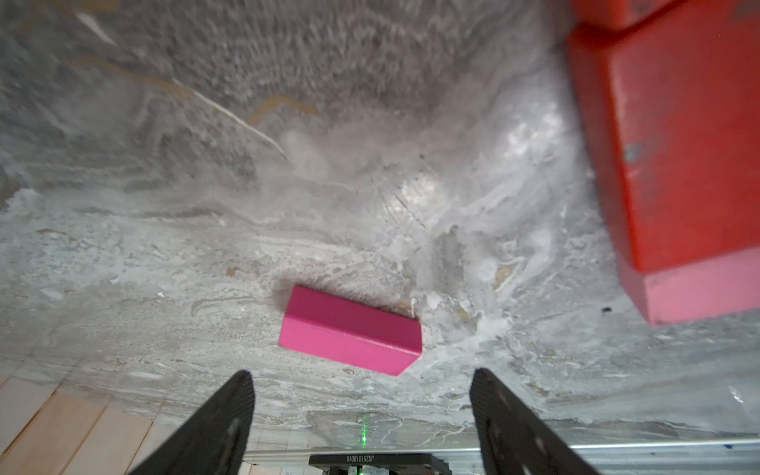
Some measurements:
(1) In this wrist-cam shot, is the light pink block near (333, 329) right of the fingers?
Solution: no
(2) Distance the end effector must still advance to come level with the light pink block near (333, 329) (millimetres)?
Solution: Roughly 17 mm ahead of the tips.
